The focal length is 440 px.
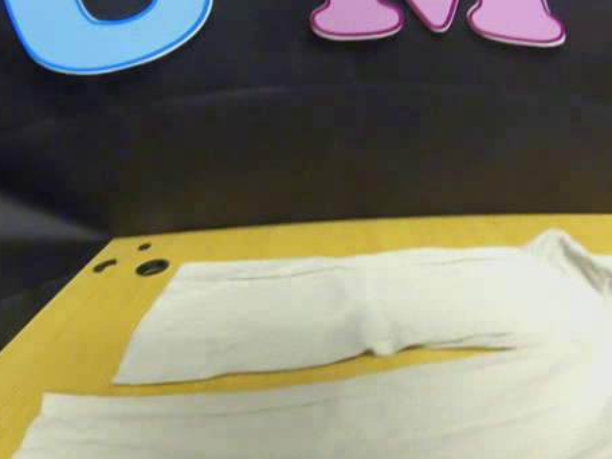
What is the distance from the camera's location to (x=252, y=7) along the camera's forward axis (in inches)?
18.80

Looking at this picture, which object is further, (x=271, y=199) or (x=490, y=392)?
(x=271, y=199)

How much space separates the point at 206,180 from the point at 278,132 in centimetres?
14.5

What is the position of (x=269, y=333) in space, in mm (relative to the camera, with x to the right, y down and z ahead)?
(-36, 120, 428)

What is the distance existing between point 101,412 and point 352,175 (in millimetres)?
486

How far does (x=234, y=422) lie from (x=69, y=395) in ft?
0.573

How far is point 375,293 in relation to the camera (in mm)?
483

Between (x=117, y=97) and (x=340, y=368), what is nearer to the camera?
(x=340, y=368)

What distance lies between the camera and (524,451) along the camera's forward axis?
0.248m

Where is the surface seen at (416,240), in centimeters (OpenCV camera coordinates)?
(16.0, 1.4, 60.6)

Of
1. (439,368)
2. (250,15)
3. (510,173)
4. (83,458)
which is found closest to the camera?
(83,458)

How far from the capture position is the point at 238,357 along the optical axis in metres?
0.391

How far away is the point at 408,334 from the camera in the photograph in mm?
403

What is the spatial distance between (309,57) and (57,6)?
35.0cm

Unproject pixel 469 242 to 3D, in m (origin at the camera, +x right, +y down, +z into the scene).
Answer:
(0.236, 0.012, 0.587)

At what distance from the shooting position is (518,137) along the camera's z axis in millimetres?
561

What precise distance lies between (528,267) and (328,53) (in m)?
0.387

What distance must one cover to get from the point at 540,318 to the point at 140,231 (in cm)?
64.4

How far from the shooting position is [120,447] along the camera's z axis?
273 millimetres

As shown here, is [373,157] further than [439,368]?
Yes

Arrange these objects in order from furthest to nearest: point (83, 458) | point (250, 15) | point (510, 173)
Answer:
point (510, 173)
point (250, 15)
point (83, 458)

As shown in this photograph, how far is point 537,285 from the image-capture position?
461 millimetres

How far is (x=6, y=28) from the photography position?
0.458 metres
